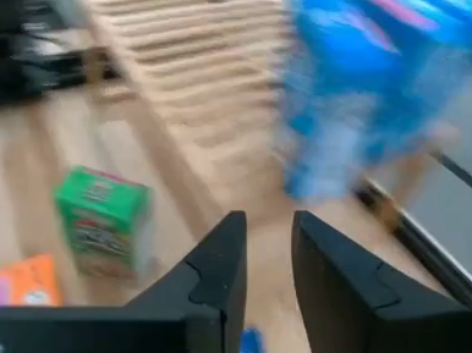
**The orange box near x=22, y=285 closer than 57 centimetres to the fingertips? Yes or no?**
Yes

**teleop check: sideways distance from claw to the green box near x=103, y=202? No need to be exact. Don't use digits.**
Left twelve centimetres

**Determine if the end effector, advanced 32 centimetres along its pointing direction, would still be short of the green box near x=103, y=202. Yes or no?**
No

